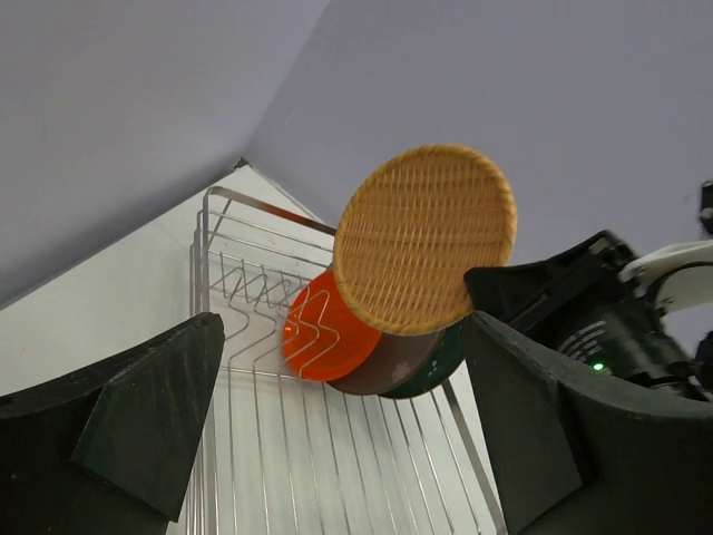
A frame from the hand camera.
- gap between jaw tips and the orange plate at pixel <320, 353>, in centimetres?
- 36.8 cm, roughly.
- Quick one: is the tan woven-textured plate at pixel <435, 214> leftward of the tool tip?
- No
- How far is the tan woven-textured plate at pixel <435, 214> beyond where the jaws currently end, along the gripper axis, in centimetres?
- 20.3 cm forward.
